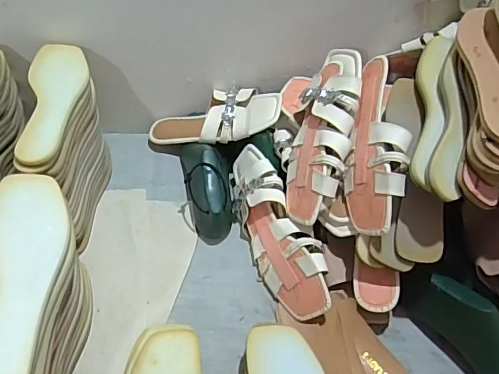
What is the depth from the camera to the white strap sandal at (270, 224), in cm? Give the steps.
Opposite edges: (234, 163), (324, 314)
Physical size parallel to the image plane ≈ 26.4 cm
Size in pixels = sqrt((324 - 234)^2 + (314 - 163)^2) = 176 px
Focal length ≈ 450 px
Distance = focal length * physical size / size in pixels = 450 * 26.4 / 176 = 67.5 cm
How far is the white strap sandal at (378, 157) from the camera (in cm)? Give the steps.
Opposite edges: (386, 56), (364, 235)
Physical size parallel to the image plane ≈ 24.0 cm
Size in pixels = sqrt((386 - 364)^2 + (235 - 56)^2) = 180 px
Distance = focal length * physical size / size in pixels = 450 * 24.0 / 180 = 60.0 cm
